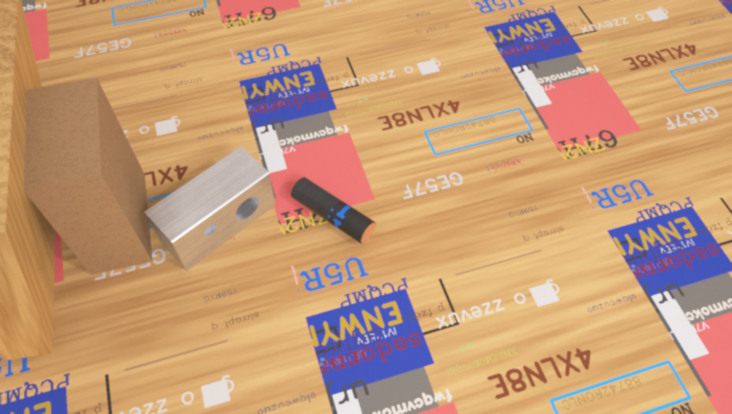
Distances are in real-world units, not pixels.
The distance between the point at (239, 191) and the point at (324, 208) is 1.9 inches.
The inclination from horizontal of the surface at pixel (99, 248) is 90°.
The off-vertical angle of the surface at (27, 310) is 0°.
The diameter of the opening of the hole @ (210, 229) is 0.3 inches.
